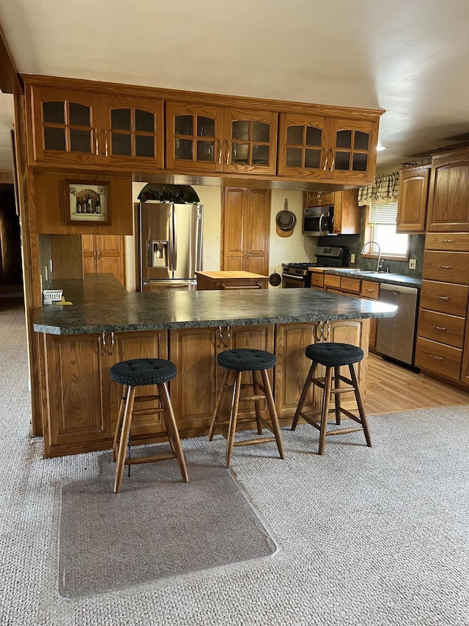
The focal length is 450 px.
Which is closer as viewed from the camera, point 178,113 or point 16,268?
point 178,113

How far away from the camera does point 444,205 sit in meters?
4.25

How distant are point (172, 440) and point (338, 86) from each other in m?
2.33

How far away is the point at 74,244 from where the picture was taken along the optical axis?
14.0 ft

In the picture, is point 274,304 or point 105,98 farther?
point 274,304

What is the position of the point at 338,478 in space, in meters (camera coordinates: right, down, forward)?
(0.59, 0.94, 2.60)

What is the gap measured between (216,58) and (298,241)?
5.14 meters

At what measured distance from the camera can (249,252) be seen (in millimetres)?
7082

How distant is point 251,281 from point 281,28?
3486 mm

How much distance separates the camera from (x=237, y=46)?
7.31 ft

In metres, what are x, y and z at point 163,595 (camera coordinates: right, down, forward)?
(-0.27, 1.06, 1.70)

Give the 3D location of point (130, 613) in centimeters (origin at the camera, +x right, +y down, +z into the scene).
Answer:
(-37, 107, 162)

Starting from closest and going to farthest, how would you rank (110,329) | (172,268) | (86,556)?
1. (86,556)
2. (110,329)
3. (172,268)

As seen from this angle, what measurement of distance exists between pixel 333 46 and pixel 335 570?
2375mm

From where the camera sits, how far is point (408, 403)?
3838mm

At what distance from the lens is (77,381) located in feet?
8.90

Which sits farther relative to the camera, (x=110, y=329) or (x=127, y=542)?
(x=110, y=329)

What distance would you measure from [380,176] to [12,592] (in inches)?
225

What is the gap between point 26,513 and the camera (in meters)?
2.21

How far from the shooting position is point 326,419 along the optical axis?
286cm

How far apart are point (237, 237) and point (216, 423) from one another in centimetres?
443

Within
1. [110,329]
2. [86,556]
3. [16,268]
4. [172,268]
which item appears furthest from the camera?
[16,268]

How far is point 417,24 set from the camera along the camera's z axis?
6.50ft
